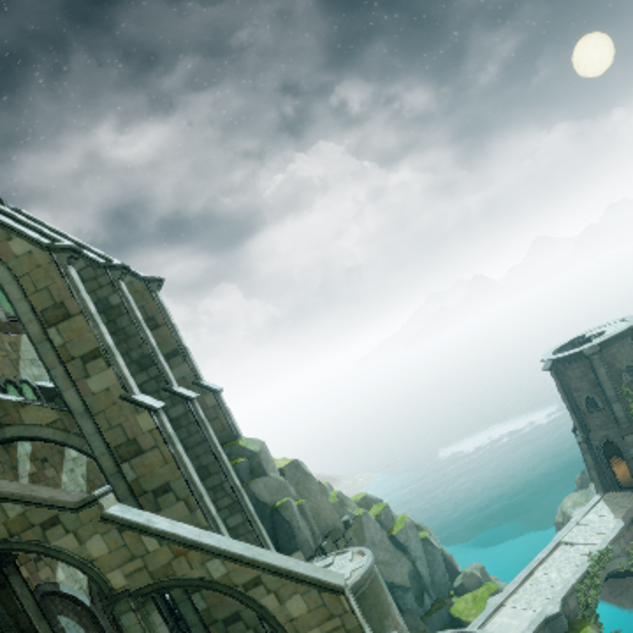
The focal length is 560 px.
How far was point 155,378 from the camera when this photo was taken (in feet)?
82.2

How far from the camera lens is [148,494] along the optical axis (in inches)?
806

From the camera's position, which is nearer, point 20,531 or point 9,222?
point 20,531

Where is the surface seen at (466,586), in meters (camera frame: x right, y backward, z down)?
(9.48, -32.57, 17.05)

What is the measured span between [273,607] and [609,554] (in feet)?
70.8

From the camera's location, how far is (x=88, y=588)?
69.1ft

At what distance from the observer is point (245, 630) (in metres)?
19.8

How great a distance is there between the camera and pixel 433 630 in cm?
2988

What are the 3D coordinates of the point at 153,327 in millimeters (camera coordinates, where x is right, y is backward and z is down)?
(-7926, -29675, 839)

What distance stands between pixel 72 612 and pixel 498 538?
4783 centimetres

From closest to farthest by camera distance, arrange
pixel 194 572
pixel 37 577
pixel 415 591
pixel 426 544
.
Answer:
pixel 194 572
pixel 37 577
pixel 415 591
pixel 426 544

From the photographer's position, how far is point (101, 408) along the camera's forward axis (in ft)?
68.3

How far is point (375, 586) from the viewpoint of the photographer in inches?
848

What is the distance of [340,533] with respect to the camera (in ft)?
94.3

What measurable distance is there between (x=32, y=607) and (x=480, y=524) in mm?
58141

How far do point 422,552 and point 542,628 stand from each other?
944 cm

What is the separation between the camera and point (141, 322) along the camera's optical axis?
25.4 metres

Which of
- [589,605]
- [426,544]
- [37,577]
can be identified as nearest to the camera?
[37,577]

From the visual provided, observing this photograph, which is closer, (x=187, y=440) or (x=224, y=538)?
(x=224, y=538)

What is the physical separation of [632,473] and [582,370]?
294 inches

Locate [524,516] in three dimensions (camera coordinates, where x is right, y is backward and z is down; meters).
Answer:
(24.28, -60.38, 23.30)

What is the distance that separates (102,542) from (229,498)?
8644 millimetres

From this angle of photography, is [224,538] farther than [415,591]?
No
